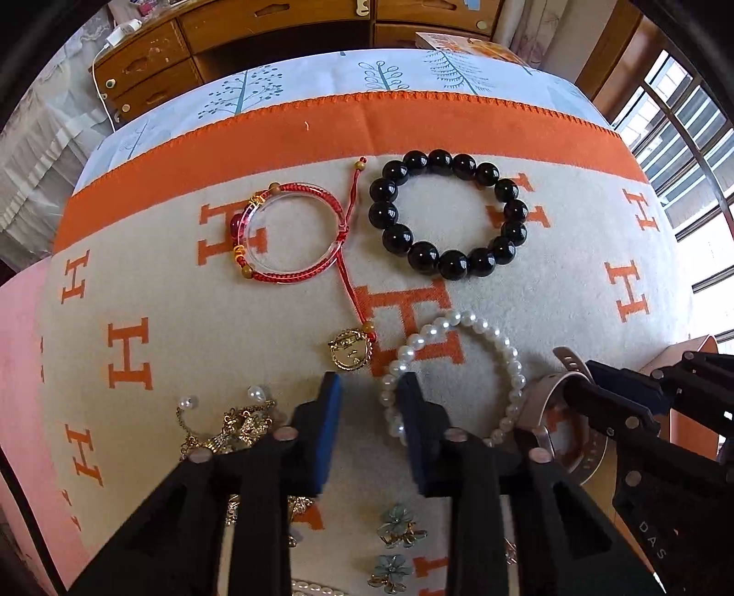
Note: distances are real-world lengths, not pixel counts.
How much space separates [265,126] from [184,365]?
175 millimetres

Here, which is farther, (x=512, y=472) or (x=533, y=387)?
(x=533, y=387)

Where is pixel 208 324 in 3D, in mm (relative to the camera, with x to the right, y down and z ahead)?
(-84, 7, 135)

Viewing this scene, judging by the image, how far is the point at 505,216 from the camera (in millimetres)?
144

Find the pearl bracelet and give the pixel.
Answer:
(504, 342)

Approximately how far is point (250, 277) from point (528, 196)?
0.586ft

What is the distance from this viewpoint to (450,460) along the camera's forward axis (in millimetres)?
75

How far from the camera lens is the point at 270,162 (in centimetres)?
15.9

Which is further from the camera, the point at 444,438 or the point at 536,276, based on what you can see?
the point at 536,276

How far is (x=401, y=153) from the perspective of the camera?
0.525 ft

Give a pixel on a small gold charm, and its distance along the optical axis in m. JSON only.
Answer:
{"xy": [349, 350], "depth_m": 0.130}

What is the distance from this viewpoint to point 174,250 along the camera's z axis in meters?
0.146

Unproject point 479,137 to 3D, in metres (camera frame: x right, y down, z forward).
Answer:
(0.084, -0.128, 0.166)

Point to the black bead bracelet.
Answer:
(452,265)

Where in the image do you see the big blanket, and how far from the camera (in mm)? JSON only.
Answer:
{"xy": [183, 321], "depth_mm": 136}

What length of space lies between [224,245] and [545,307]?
18.7 centimetres

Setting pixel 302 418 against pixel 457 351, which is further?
pixel 457 351

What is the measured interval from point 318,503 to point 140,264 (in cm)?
18.3

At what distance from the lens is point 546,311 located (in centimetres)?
13.6

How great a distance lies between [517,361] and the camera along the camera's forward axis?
5.03 inches

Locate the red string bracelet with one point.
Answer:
[293, 277]

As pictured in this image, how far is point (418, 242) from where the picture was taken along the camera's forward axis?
0.440 feet
